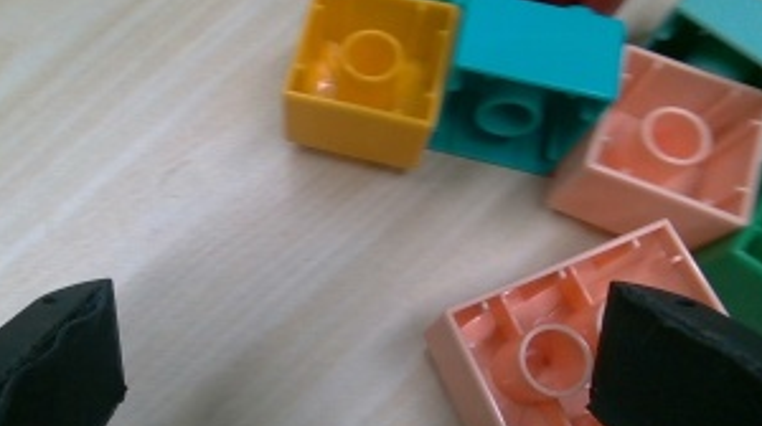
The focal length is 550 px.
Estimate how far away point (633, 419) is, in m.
0.08
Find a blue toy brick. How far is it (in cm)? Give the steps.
Pixel: (537, 57)
Endpoints: (454, 66), (610, 102)
Size in pixels = sqrt((610 - 454)**2 + (102 - 66)**2) = 160 px
Real size ~ 3.0 cm
Depth = focal length * real size / size in pixels = 550 * 3.0 / 160 = 10.3 cm
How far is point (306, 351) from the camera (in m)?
0.12
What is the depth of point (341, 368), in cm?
12.1
